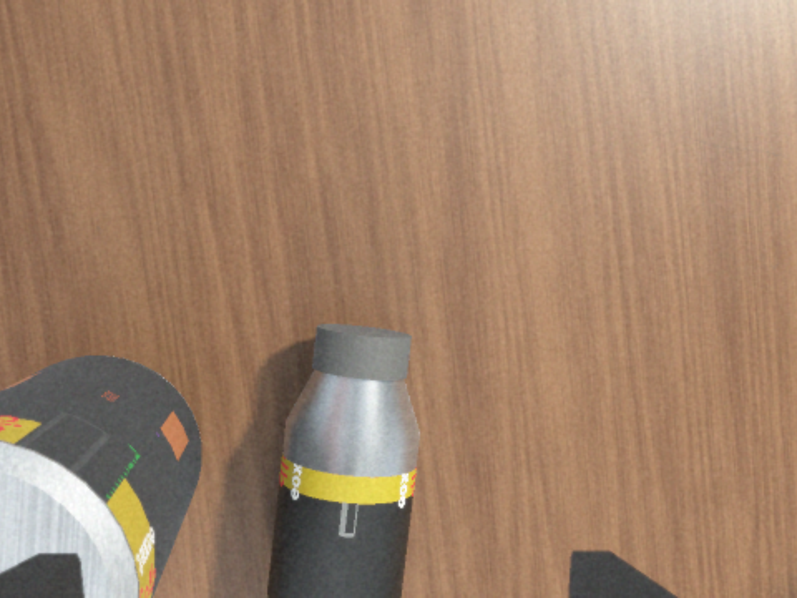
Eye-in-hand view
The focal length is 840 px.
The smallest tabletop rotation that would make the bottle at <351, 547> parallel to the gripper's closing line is 83°.
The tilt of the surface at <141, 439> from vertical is 0°.
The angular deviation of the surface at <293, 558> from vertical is 45°.
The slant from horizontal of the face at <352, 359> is 15°.
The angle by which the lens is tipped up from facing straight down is 8°.
